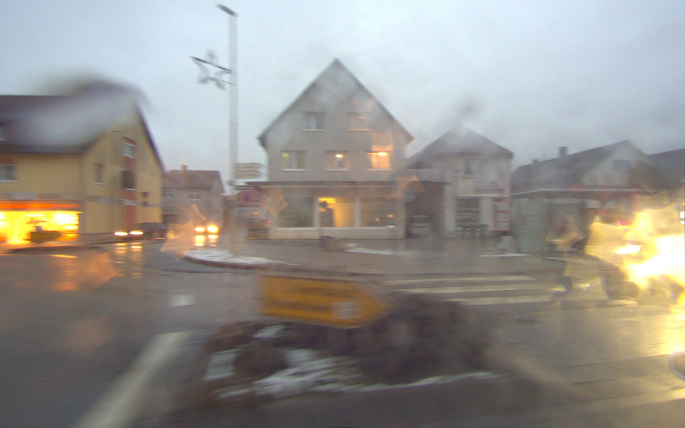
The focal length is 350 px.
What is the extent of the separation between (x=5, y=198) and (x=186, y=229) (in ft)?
68.9

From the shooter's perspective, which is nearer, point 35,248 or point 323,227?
point 35,248

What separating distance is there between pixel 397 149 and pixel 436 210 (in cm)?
576

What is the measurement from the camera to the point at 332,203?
25.6 meters

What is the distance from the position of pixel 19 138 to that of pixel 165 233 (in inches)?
501

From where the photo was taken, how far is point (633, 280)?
824 cm

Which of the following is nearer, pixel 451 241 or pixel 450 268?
pixel 450 268

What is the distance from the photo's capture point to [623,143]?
30.8 m

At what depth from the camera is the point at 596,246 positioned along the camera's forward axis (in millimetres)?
13666

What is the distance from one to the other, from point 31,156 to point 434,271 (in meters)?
29.5

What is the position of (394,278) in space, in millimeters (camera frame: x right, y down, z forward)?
(1171, 1405, 8301)

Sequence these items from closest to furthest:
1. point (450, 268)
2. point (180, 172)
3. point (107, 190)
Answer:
point (450, 268), point (107, 190), point (180, 172)

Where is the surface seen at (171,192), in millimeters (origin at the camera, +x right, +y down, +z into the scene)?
(-26613, -3604, 53967)

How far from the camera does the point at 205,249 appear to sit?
13.7 meters

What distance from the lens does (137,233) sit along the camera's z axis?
23204 mm

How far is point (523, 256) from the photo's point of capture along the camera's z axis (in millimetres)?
11481

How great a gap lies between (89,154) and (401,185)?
2291 centimetres

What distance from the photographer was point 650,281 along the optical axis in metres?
8.00

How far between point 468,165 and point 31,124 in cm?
3525

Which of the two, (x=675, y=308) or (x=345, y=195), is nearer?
(x=675, y=308)

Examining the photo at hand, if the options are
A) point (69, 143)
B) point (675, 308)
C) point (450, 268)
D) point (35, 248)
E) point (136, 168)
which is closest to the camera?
point (675, 308)

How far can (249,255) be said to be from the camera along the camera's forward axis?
11.5 m

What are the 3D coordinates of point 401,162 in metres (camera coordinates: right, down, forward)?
(4.16, -3.78, 25.77)
